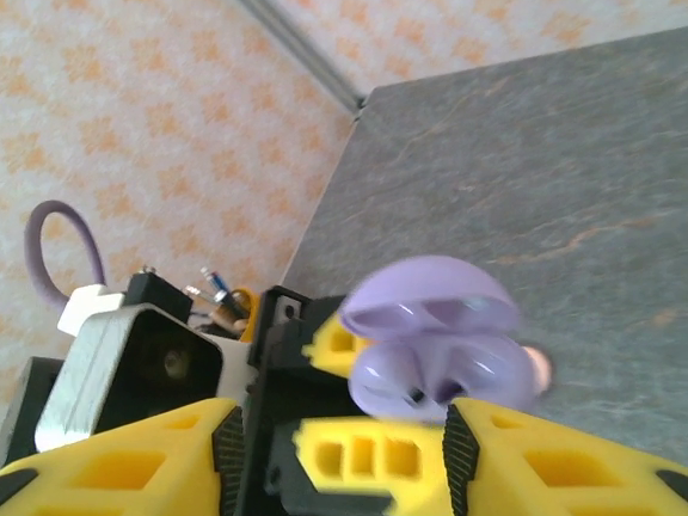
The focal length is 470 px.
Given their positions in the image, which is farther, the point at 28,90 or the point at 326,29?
the point at 326,29

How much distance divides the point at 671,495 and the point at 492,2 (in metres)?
0.666

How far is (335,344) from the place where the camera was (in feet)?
0.540

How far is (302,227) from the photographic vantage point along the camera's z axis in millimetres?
906

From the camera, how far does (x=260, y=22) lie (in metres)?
0.788

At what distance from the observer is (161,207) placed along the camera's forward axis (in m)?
0.720

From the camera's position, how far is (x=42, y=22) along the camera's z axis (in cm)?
58.6

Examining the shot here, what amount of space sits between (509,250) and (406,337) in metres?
0.445

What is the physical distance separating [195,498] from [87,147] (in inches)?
27.13

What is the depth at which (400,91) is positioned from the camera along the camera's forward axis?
0.819 meters

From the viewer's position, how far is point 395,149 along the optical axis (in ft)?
2.475

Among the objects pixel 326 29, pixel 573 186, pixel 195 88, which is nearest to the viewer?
pixel 573 186

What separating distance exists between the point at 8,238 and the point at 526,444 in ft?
2.293

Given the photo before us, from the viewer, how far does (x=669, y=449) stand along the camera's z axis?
368 mm

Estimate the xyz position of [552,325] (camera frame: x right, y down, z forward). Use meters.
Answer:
(0.209, 0.067, 0.468)

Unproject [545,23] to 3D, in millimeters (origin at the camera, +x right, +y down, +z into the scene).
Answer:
(260, -303, 589)

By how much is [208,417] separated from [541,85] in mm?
658

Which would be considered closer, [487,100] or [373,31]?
[487,100]

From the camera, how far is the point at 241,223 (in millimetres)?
817

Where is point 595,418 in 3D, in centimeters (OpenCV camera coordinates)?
(21.9, 14.0, 40.9)

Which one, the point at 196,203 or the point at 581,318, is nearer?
the point at 581,318

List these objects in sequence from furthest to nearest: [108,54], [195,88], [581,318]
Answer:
[195,88] → [108,54] → [581,318]

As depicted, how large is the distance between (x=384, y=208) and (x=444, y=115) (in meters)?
0.173
